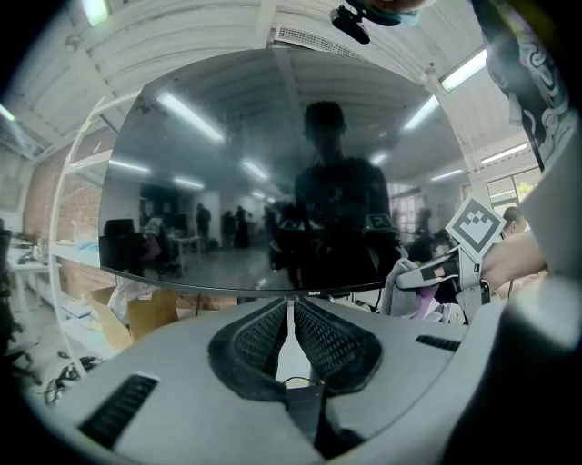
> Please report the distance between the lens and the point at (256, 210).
Approx. 9.4 inches.
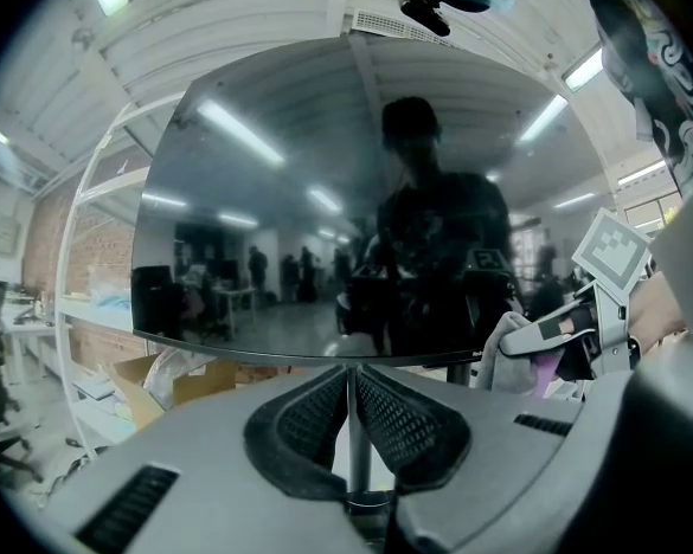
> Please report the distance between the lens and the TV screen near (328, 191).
Approx. 7.9 inches.
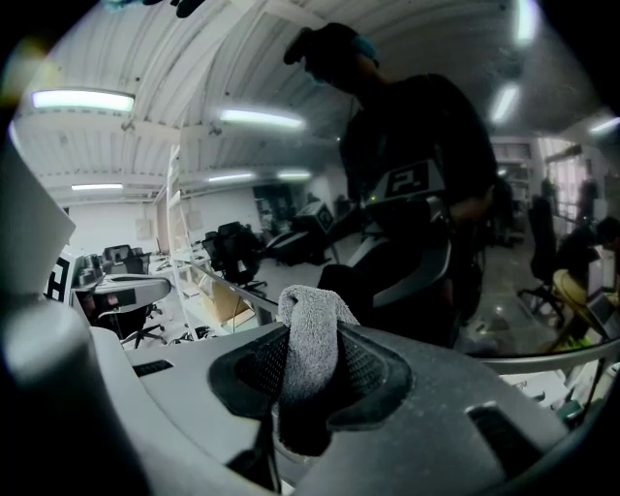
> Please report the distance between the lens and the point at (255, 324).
Approx. 31.6 inches.
